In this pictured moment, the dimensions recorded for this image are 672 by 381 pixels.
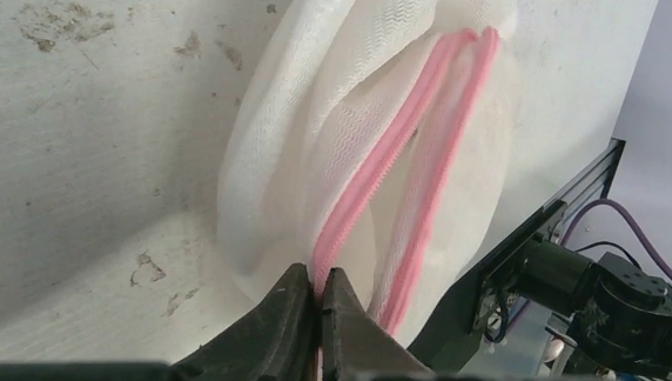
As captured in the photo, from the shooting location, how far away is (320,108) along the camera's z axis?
0.13 m

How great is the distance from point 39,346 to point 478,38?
0.16 meters

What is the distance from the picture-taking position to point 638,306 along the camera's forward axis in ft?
1.35

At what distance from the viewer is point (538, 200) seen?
0.50m

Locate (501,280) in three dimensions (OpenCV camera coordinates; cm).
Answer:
(15.3, 8.4, 46.7)

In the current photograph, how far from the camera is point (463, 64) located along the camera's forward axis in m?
0.15

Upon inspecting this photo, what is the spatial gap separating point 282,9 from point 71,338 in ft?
0.41

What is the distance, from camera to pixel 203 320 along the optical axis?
0.20 metres

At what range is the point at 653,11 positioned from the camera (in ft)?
1.88

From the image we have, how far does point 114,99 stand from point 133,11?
0.077 feet

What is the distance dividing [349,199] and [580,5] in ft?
1.14

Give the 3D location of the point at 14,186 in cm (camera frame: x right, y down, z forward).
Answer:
(-8.0, -0.1, 12.6)

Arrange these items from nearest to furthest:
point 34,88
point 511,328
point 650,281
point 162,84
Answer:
point 34,88
point 162,84
point 650,281
point 511,328

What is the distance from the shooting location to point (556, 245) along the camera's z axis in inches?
19.36

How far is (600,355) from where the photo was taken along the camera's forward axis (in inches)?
16.94

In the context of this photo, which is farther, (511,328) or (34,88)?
(511,328)

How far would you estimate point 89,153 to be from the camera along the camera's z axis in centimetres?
13.8

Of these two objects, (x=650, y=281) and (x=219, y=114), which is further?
(x=650, y=281)

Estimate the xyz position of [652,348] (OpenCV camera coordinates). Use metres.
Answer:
(0.265, 0.132, 0.414)

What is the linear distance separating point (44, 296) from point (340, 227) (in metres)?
0.09

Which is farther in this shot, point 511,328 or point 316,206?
point 511,328

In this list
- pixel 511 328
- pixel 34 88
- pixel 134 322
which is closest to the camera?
pixel 34 88

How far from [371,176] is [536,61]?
27.8 centimetres
